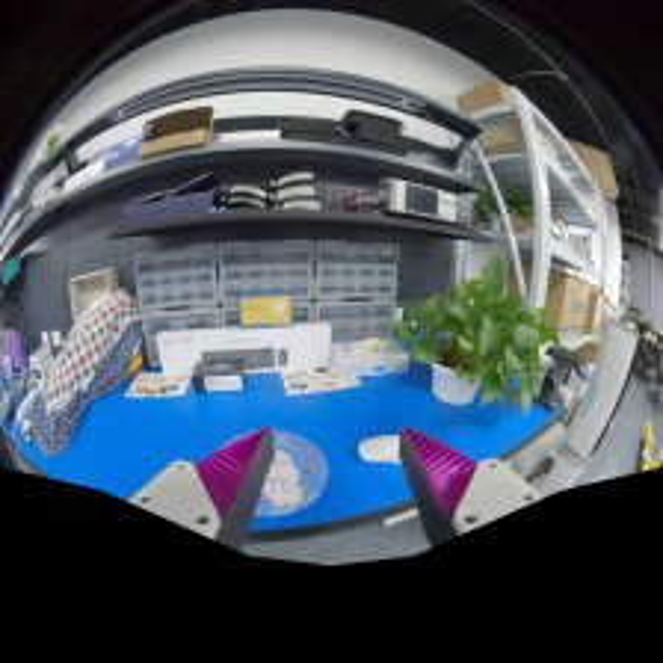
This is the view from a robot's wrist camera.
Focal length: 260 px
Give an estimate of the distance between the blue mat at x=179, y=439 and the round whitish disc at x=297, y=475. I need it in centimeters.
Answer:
26.9 centimeters
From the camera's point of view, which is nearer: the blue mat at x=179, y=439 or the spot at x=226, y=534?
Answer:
The spot at x=226, y=534
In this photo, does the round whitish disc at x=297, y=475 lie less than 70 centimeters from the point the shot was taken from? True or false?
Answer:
True
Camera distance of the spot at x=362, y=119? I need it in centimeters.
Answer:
65.4 centimeters
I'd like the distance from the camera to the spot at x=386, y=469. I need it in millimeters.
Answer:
411 millimeters
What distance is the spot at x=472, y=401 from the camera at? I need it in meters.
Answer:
0.604 meters
